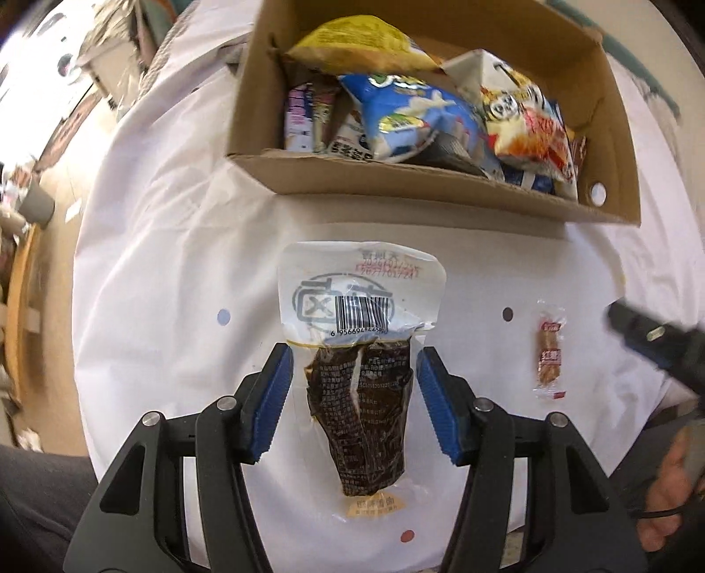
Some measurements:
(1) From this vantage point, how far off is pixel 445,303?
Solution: Approximately 17.4 centimetres
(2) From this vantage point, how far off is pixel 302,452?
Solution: Approximately 14.3 centimetres
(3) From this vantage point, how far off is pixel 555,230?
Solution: Approximately 19.9 centimetres
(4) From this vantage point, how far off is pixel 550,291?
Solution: Approximately 18.3 centimetres
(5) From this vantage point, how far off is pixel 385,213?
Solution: Approximately 18.6 centimetres
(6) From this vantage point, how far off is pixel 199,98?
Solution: Approximately 21.0 centimetres
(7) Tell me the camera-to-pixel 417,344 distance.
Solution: Approximately 11.6 centimetres
